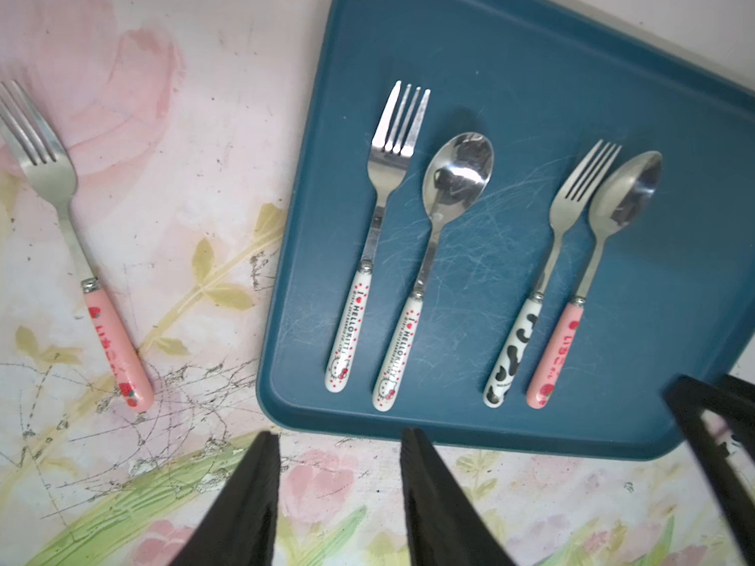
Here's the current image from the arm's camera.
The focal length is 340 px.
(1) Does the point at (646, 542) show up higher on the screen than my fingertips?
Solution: no
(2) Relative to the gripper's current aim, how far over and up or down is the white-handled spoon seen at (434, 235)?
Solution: right by 57 millimetres; up by 5 millimetres
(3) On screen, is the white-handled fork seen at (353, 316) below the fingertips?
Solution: no
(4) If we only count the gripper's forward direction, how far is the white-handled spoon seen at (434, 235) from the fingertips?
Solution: 130 millimetres
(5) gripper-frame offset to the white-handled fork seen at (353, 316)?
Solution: right by 7 millimetres; down by 37 millimetres; forward by 111 millimetres
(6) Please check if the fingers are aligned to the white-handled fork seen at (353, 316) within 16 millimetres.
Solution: no
